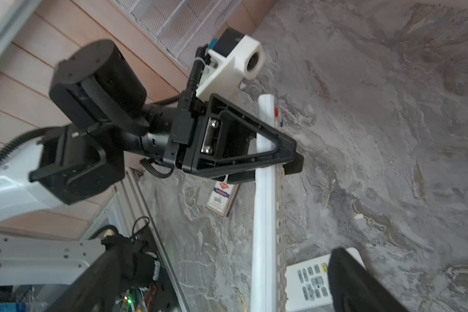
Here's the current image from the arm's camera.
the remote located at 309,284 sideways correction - 13.3 centimetres to the right
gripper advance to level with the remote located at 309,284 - 16.0 centimetres
